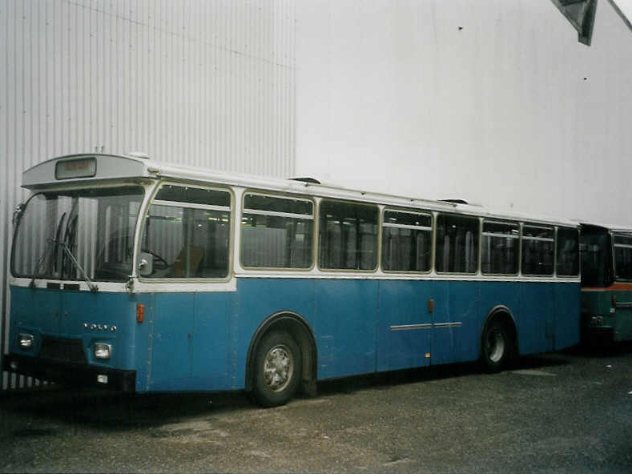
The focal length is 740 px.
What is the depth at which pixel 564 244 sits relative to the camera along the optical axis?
1348 cm

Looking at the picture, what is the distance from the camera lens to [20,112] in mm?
9345

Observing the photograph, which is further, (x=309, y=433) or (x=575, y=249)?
(x=575, y=249)

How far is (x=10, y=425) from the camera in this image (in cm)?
740

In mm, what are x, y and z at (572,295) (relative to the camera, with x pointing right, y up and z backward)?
(4755, -1077, -13773)

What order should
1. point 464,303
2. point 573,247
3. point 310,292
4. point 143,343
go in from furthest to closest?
point 573,247 > point 464,303 > point 310,292 > point 143,343

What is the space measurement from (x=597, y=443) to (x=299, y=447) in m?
2.93

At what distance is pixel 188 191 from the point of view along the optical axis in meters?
7.64

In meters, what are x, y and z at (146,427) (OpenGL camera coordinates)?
(-1.72, -1.93, -7.48)

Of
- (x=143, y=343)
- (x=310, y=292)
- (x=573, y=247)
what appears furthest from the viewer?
(x=573, y=247)

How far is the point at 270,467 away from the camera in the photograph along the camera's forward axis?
6.14 m

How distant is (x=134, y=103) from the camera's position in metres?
10.8

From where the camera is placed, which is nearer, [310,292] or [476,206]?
[310,292]

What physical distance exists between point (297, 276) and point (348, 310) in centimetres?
102

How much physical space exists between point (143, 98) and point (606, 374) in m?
8.57

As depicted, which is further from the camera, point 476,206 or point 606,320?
point 606,320

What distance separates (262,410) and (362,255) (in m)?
2.47

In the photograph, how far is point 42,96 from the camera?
9.58 m

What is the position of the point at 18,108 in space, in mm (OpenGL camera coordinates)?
(-3757, 1621, -9306)

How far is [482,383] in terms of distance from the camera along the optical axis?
11.0m

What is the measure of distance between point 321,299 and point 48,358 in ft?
10.7

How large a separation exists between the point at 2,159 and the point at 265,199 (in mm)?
3443

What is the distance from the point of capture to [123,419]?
782 cm
